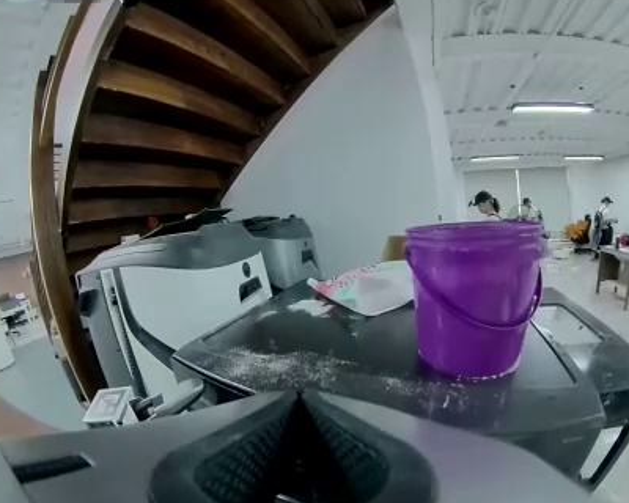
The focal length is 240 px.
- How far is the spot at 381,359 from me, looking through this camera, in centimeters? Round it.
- Somewhere near 29 cm.
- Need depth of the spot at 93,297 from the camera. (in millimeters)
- 613 mm.
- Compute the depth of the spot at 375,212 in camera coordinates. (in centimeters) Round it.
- Maybe 152 cm.
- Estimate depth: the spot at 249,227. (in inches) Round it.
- Approximately 50 in.
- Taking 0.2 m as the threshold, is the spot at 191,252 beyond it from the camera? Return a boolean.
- True
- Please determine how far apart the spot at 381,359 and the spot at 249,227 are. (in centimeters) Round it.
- Roughly 112 cm in a straight line.
